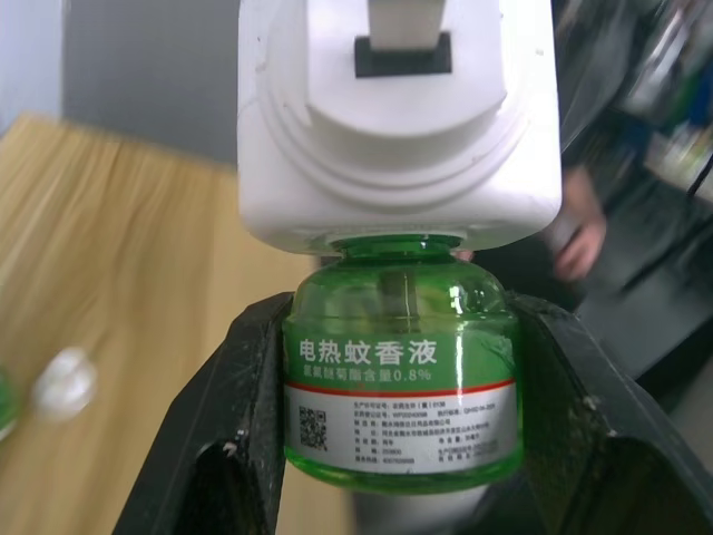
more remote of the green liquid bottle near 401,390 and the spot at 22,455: The spot at 22,455.
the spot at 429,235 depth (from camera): 0.075 m.
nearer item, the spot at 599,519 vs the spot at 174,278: The spot at 599,519.
